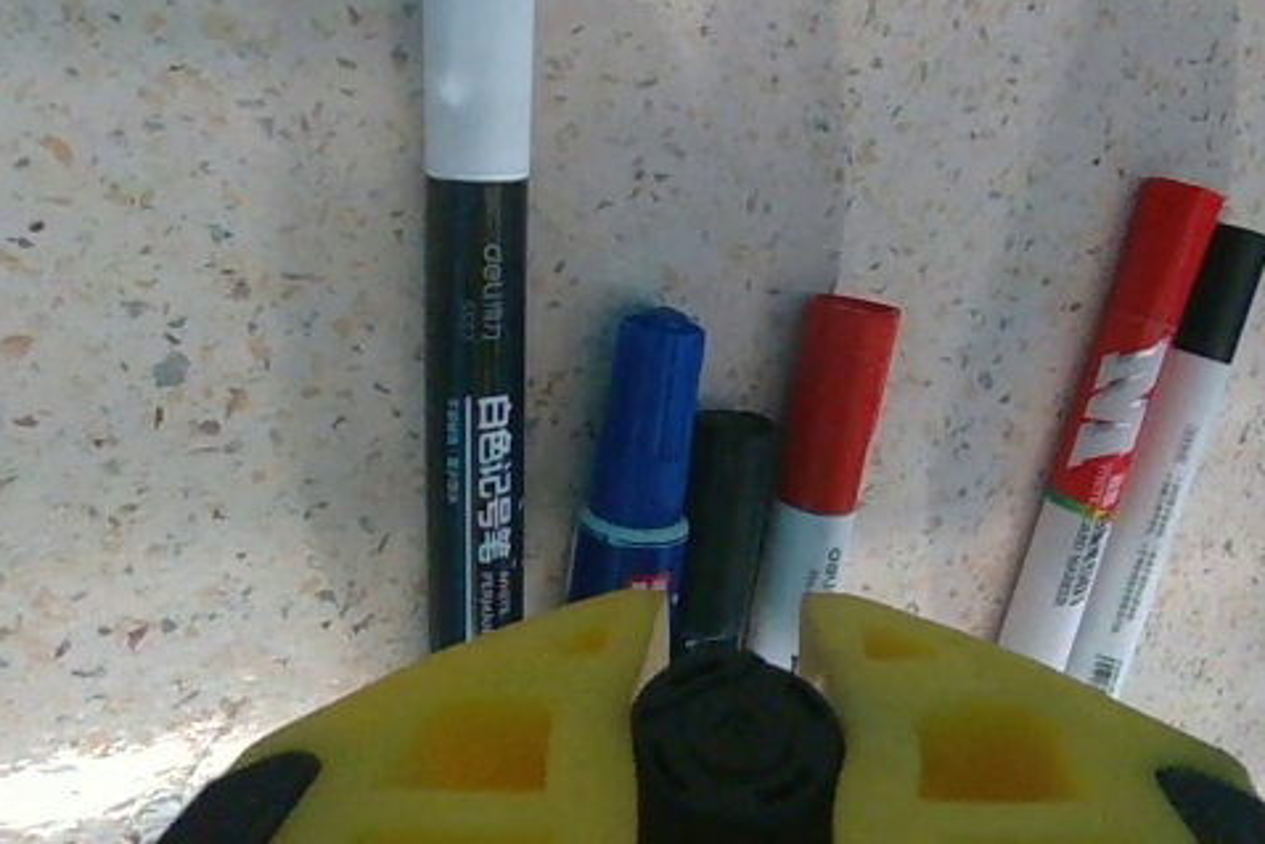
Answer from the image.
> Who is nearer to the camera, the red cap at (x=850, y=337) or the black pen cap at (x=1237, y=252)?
red cap
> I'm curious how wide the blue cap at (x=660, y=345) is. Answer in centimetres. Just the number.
1.4
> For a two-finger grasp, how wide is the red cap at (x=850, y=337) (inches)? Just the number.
0.6
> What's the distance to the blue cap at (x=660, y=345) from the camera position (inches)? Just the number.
6.4
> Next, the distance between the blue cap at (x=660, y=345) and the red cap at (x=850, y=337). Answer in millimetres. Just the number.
39
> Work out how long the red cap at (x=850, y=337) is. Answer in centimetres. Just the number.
3.9
